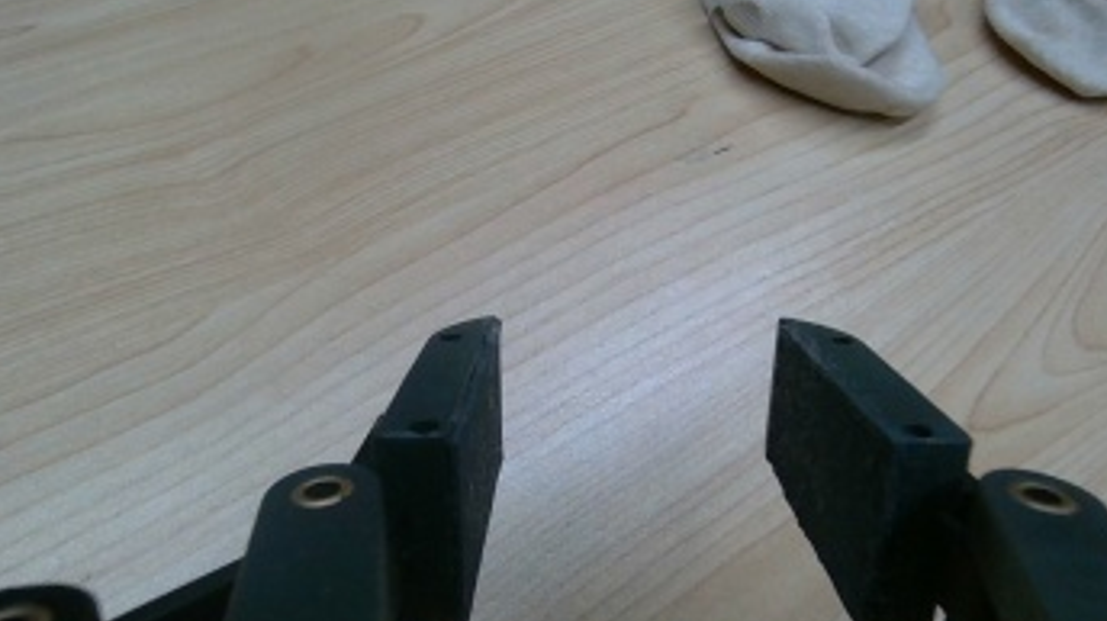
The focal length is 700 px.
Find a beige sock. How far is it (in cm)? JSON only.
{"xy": [809, 4], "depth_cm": 23.2}
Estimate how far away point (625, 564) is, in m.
0.145
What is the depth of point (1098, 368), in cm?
18.0
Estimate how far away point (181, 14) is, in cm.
24.8
